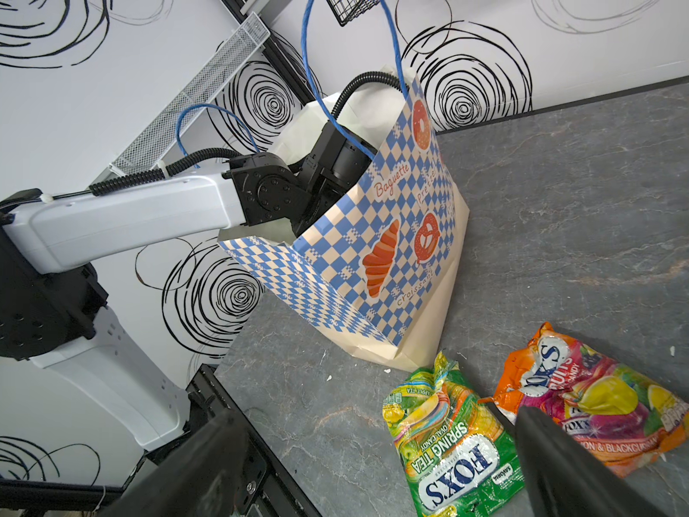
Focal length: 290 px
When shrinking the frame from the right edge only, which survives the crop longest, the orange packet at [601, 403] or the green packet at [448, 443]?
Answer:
The green packet
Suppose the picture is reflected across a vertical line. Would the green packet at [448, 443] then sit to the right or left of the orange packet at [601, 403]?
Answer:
Right
